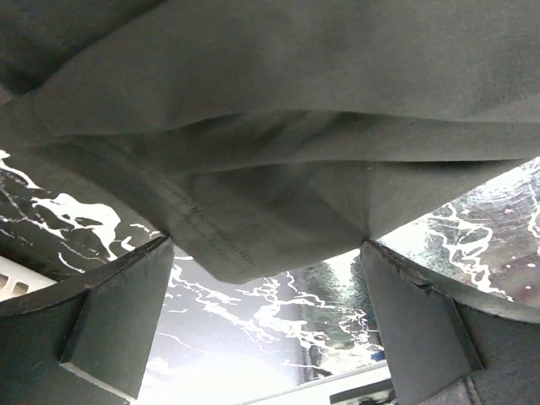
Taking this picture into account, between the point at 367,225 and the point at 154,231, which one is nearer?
the point at 367,225

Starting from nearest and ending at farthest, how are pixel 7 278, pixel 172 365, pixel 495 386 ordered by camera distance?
1. pixel 495 386
2. pixel 7 278
3. pixel 172 365

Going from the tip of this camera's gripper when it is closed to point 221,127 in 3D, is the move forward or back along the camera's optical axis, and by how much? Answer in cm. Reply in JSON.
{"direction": "back", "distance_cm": 3.4}

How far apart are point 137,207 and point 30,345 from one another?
9.2 centimetres

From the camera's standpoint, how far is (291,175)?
0.133 m

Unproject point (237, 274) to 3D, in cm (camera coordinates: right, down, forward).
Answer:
(-1.6, 3.4, 16.0)

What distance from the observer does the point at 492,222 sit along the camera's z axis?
0.592 feet

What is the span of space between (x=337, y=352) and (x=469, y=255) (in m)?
0.155

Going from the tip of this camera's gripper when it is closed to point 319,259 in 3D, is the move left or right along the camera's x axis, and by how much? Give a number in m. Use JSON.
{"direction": "right", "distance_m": 0.025}

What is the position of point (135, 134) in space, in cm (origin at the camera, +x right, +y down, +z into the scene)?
(-4.9, -2.5, 11.8)

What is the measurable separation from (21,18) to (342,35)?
0.088 metres

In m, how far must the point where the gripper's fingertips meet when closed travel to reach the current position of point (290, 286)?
0.079

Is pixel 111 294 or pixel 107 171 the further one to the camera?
pixel 107 171

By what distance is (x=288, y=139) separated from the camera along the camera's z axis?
0.114 meters

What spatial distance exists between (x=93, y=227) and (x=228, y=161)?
0.318 feet

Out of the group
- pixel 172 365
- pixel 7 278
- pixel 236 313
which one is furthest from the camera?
pixel 172 365

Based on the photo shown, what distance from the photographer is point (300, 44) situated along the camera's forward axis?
8.9 cm

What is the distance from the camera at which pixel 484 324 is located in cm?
6.6

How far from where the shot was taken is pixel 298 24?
86 millimetres

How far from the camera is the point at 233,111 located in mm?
100

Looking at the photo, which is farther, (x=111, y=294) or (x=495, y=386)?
(x=111, y=294)

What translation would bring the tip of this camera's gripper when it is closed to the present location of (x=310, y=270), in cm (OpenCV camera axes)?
(2.7, 2.1, 5.8)

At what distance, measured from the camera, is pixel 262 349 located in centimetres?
28.9

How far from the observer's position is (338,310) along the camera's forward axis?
244mm

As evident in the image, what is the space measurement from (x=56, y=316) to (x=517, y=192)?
19.8 centimetres

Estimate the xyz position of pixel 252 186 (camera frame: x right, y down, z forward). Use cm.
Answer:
(-0.8, -0.8, 13.5)

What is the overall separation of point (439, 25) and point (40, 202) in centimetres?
17.9
